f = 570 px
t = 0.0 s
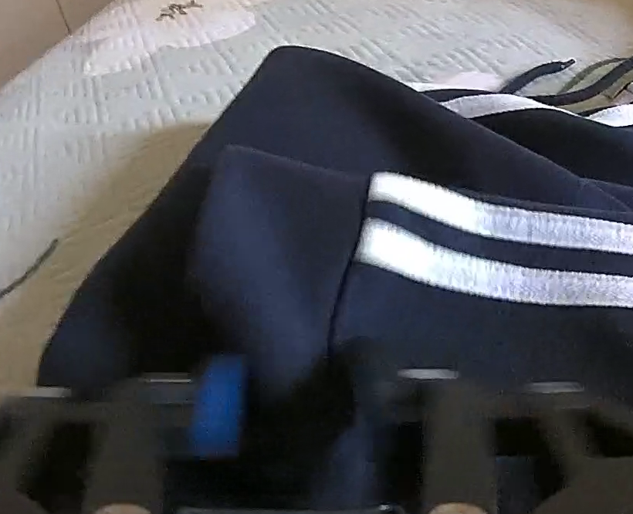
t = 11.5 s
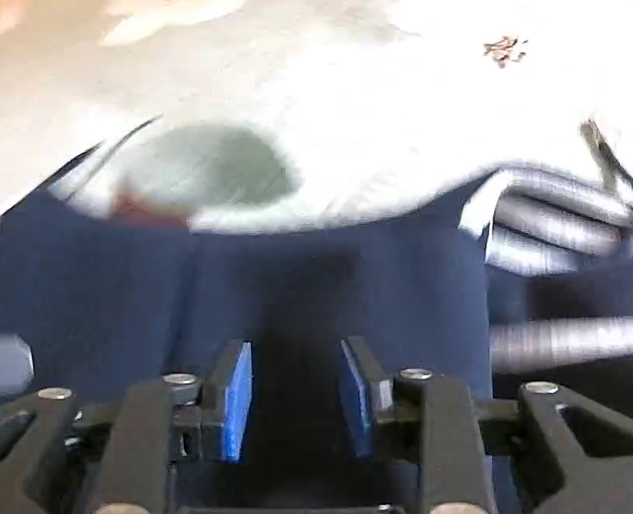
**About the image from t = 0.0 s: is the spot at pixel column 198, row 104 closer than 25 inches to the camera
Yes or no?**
yes

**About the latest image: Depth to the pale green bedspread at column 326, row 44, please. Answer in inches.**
The camera is 15.9 inches from the pale green bedspread at column 326, row 44.

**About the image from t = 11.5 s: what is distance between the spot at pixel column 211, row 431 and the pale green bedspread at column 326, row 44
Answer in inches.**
That's roughly 14.4 inches.

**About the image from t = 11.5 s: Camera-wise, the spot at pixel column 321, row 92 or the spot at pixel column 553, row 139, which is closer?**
The closer one is the spot at pixel column 553, row 139.

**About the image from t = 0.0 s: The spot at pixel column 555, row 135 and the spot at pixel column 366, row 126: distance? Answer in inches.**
I'd say 3.9 inches.

